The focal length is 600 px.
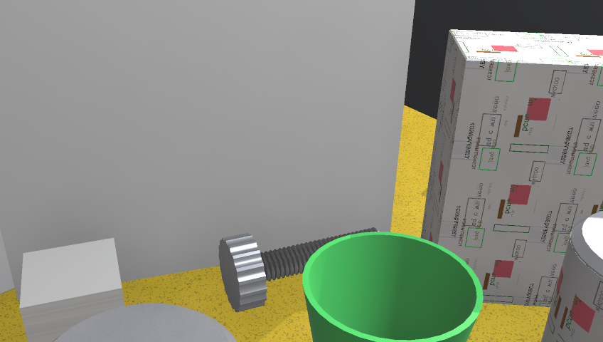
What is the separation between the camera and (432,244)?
1.061 ft

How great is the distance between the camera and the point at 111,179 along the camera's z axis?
1.238ft

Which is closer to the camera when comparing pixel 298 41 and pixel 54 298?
pixel 54 298

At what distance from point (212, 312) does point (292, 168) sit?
0.109 meters

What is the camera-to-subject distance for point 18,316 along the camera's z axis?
380 mm

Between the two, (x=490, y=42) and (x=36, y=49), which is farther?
(x=490, y=42)

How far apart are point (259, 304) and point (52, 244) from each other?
138 millimetres

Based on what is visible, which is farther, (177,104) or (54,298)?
(177,104)

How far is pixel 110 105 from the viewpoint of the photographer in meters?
0.356

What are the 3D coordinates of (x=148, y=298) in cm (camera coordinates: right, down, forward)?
(-10.2, 8.4, 39.9)

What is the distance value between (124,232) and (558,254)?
0.921 feet

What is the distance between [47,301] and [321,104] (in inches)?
7.99

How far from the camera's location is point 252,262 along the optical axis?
36.8 centimetres

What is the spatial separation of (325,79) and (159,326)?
8.66 inches

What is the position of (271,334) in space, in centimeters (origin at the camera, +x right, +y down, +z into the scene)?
(-1.9, 10.1, 37.1)

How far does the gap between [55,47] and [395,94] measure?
217 mm

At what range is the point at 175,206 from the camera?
40.0cm

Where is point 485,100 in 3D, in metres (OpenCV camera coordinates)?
(0.103, -0.040, 0.337)

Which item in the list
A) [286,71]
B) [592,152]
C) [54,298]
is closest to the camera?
[54,298]

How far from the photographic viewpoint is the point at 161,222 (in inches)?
15.81

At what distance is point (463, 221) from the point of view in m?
0.374

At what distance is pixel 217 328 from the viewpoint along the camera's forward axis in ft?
0.711

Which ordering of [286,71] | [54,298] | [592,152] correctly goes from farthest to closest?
[286,71], [592,152], [54,298]
